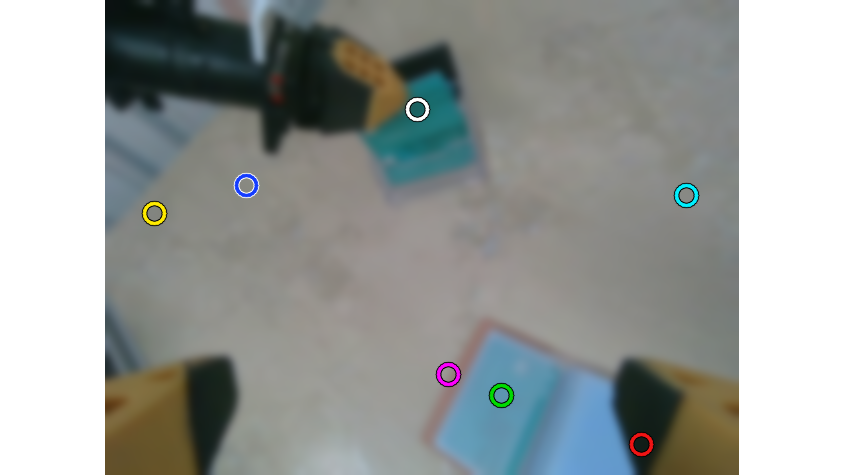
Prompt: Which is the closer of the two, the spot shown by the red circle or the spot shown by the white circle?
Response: The spot shown by the red circle.

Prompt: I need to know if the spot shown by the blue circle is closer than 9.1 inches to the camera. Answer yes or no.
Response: No.

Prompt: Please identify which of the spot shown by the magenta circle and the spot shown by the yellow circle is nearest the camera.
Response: The spot shown by the magenta circle.

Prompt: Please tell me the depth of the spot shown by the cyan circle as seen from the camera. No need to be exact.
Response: 12 inches.

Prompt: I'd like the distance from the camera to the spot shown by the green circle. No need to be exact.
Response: 11 inches.

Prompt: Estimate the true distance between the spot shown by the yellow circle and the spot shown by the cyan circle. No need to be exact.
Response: 26 inches.

